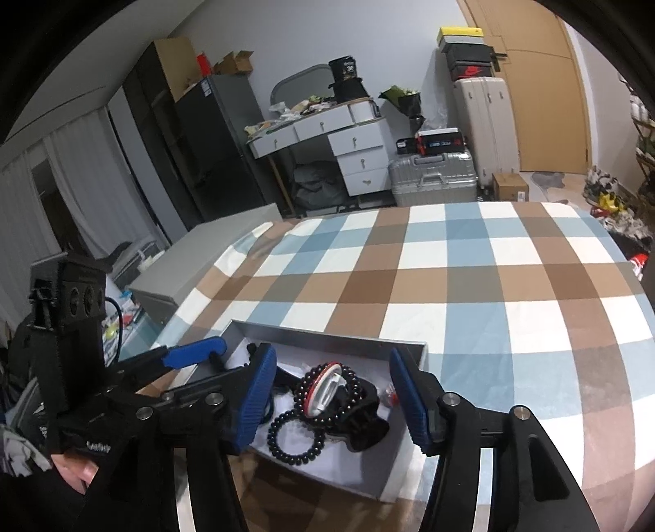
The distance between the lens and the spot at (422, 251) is 33.0 cm.
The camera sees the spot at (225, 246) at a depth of 49.3 cm.
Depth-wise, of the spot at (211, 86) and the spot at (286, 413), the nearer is the spot at (286, 413).
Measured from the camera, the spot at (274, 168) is 181.3 cm away.
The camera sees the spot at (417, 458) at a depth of 14.0 cm.
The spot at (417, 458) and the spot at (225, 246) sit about 49.8 cm from each other.
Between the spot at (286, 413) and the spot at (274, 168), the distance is 196.1 cm.
